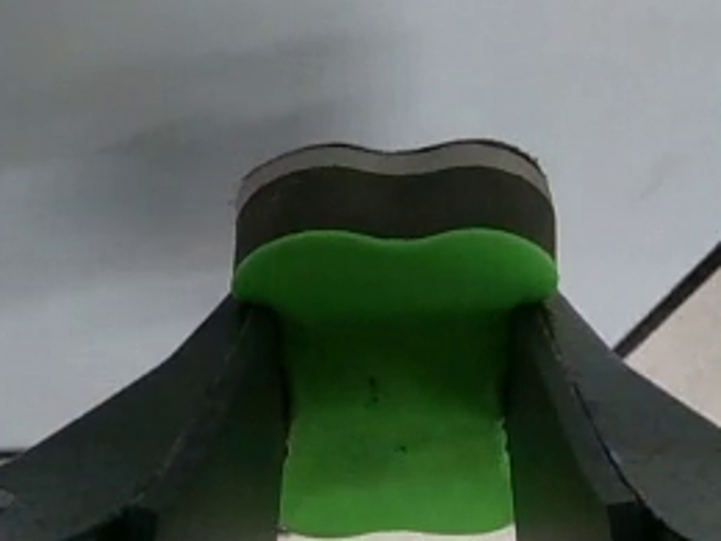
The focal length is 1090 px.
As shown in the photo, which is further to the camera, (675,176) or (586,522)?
(675,176)

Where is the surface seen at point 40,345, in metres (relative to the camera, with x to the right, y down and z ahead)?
(-0.065, 0.015, 0.229)

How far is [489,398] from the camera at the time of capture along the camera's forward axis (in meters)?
0.14

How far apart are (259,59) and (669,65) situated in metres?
0.07

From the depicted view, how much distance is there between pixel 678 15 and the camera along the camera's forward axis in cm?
16.3

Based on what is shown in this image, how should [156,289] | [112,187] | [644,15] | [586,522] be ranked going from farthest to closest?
1. [156,289]
2. [112,187]
3. [644,15]
4. [586,522]

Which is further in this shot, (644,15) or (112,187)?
(112,187)

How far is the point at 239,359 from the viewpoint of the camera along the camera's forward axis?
0.11m

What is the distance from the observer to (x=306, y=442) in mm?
144

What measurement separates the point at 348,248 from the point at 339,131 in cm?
6.2

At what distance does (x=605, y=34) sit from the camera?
166 millimetres

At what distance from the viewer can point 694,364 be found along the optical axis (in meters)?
0.34

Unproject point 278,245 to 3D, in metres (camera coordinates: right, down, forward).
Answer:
(-0.009, -0.003, 0.123)

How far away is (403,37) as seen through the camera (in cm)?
16.3

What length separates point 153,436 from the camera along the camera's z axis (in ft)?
0.30

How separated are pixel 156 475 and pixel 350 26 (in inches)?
3.67

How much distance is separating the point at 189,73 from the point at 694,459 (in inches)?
4.13

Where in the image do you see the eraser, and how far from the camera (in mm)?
(392, 389), 137 mm
